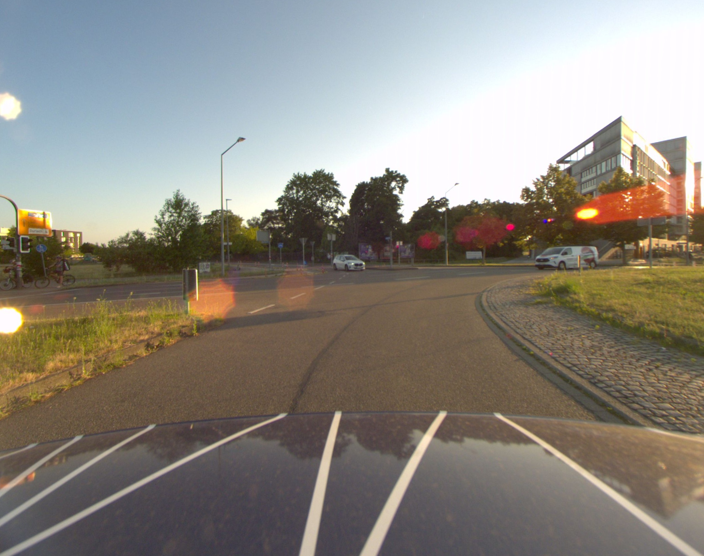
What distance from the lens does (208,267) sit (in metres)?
30.3

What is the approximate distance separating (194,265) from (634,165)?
91.8m

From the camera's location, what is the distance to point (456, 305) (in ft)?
31.7

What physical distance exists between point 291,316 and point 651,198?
162 ft

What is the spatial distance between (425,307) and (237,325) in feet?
17.4

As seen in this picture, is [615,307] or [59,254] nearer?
[615,307]

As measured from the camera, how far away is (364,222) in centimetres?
5119

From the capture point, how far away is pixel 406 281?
1818 cm

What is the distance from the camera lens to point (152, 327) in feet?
21.0

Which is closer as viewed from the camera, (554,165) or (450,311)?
(450,311)

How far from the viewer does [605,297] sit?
893cm

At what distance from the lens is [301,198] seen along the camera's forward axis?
66.3 metres

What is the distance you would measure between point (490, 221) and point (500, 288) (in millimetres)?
30183

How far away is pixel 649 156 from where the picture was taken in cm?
7877

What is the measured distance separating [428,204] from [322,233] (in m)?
28.3

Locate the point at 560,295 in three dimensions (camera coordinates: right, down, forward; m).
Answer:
(6.15, 0.48, 9.53)

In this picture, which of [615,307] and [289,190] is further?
[289,190]

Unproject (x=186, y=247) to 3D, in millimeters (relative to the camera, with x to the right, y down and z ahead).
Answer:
(-15358, -2823, 27967)

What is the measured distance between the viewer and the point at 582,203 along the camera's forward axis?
3811 cm

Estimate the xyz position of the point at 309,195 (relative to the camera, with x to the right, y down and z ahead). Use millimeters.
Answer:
(-9231, -17801, 65461)

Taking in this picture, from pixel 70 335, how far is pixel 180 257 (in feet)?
82.1

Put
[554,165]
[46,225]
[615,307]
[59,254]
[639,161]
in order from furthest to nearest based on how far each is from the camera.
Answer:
1. [639,161]
2. [554,165]
3. [59,254]
4. [46,225]
5. [615,307]

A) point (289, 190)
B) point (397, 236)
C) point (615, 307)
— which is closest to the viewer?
point (615, 307)
